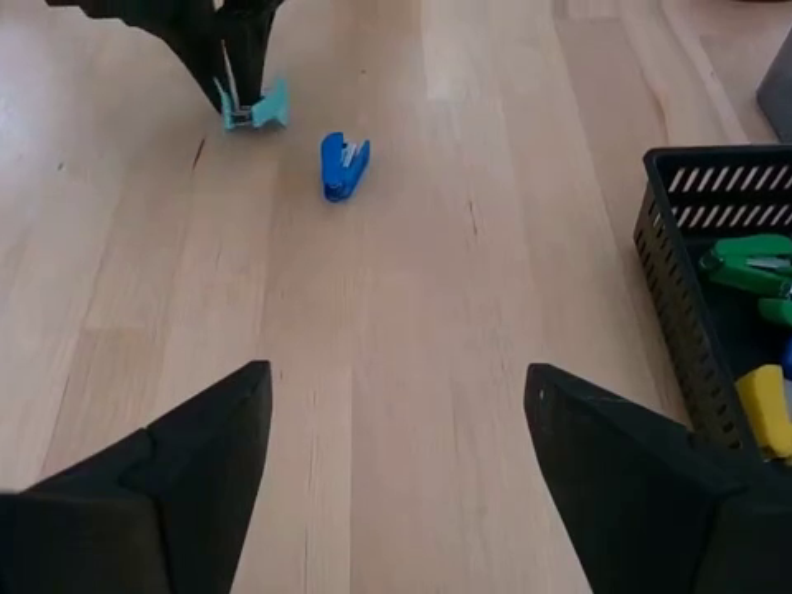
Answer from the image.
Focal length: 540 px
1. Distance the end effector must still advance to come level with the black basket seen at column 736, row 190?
16.4 centimeters
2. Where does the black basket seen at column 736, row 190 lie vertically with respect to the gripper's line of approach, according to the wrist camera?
1.3 centimeters up
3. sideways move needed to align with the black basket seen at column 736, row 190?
17.5 centimeters right
